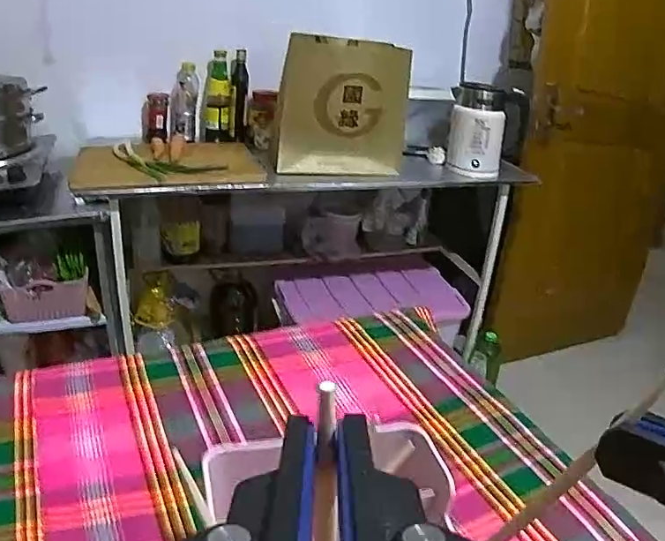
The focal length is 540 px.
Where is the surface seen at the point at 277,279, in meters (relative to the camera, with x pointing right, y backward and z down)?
(-0.164, -1.612, 0.026)

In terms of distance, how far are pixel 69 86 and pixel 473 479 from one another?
1412 mm

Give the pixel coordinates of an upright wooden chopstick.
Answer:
(325,522)

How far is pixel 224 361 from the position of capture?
631 mm

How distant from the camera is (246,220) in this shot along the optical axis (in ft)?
5.093

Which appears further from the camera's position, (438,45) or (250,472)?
(438,45)

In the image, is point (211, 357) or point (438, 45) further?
point (438, 45)

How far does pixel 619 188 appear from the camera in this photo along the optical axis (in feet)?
5.624

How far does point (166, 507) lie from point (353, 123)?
3.160 feet

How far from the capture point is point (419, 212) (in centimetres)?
172.2

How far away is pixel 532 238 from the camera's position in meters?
1.622

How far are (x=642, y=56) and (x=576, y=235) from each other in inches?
26.17

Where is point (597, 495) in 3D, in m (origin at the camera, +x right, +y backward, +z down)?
(0.268, -0.465, 0.223)

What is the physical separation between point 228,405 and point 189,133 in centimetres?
109.8

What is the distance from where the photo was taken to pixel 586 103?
1.485m

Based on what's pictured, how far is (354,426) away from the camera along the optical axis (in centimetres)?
11.3

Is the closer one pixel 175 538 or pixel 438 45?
pixel 175 538

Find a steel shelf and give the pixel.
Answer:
(316, 187)

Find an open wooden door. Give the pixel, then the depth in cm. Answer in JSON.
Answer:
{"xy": [611, 81], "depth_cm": 149.2}

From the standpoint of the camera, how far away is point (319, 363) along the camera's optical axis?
0.645 m
